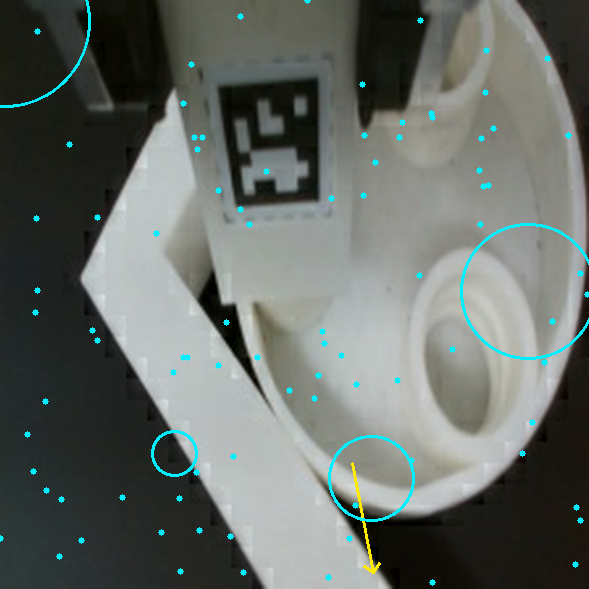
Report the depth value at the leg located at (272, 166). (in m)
0.080 m
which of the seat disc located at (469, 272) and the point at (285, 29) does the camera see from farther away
the seat disc located at (469, 272)
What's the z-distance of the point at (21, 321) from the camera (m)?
0.165 m
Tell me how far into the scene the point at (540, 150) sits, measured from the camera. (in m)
0.130 m
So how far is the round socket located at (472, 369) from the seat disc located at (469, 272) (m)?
0.019 m
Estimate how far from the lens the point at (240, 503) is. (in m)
0.113 m
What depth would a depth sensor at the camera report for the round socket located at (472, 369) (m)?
0.129 m
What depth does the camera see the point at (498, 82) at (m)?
0.140 m
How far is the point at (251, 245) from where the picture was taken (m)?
0.089 m
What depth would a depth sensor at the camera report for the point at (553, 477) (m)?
0.128 m
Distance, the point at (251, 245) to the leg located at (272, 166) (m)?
0.013 m
